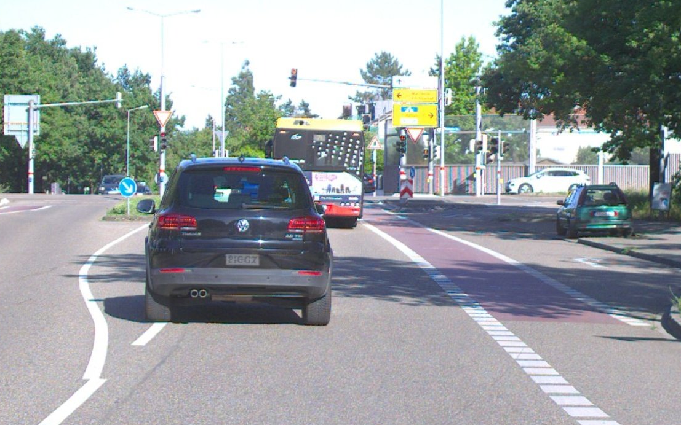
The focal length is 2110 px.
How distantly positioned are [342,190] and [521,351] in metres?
39.3

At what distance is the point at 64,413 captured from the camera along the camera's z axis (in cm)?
1334

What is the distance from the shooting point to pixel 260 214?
19784mm

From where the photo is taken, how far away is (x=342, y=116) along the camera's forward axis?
5791cm

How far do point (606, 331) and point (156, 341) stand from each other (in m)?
4.87

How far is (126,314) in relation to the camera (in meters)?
22.2

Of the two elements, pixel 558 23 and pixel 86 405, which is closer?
pixel 86 405

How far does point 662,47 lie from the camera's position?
52.3m

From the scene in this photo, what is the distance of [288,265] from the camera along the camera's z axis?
2005 cm

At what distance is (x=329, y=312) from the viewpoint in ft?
67.5

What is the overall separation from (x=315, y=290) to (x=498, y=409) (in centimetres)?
610

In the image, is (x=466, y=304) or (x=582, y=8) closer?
(x=466, y=304)

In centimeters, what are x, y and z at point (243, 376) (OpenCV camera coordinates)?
(-73, 122, 1585)

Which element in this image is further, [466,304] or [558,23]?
[558,23]

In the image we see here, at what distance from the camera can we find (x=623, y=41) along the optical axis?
59313 millimetres

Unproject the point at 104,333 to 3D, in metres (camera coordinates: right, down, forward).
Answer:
(-2.18, 1.11, 19.52)

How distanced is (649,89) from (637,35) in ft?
20.8

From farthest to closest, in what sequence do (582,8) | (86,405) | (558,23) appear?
1. (558,23)
2. (582,8)
3. (86,405)

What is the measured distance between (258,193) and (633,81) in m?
38.4

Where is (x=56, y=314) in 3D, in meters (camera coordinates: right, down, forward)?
(-3.02, 1.08, 22.49)

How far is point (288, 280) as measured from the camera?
64.9ft

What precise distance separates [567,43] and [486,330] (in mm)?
42556

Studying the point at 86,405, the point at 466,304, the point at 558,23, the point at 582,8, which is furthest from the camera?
the point at 558,23
